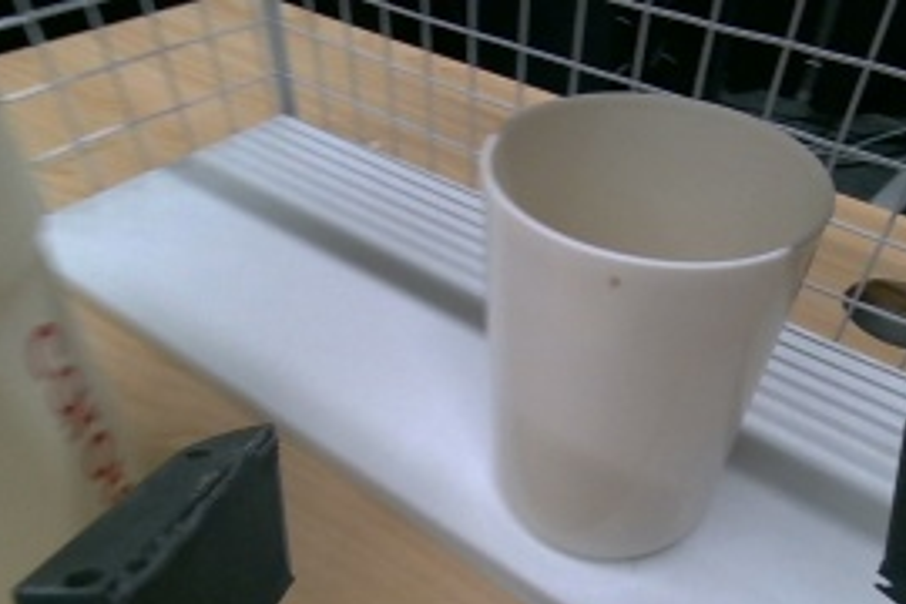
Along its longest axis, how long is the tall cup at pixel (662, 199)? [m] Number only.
0.112
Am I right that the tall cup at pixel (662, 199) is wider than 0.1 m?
nope
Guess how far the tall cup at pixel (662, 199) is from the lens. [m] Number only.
0.188
